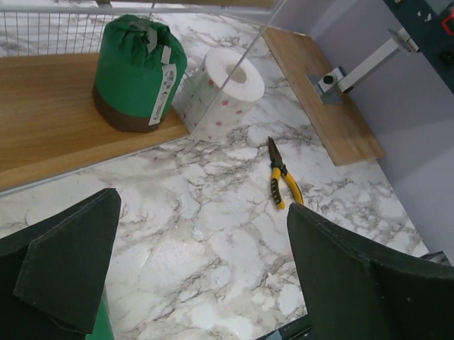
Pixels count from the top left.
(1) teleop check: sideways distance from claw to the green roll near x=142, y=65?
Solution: 77 millimeters to the left
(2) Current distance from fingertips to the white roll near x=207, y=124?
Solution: Roughly 358 millimeters
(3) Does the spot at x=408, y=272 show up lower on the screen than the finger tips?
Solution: Yes
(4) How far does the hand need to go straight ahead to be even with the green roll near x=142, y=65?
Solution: Roughly 245 millimeters
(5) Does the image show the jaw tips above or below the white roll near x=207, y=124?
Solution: Below
